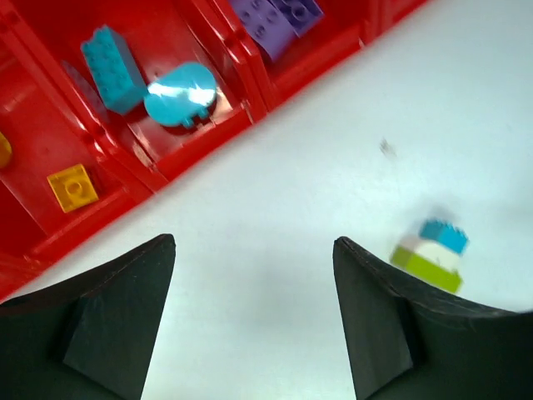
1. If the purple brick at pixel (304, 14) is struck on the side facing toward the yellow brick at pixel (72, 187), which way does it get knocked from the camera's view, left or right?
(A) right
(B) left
A
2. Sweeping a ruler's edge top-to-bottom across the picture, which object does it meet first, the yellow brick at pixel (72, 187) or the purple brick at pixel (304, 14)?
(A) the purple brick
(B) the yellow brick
A
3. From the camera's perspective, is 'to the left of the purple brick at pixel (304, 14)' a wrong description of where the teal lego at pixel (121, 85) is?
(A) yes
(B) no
B
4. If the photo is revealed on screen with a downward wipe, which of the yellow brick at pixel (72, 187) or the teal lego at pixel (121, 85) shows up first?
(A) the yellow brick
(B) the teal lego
B
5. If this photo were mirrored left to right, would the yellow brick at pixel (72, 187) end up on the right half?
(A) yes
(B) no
A
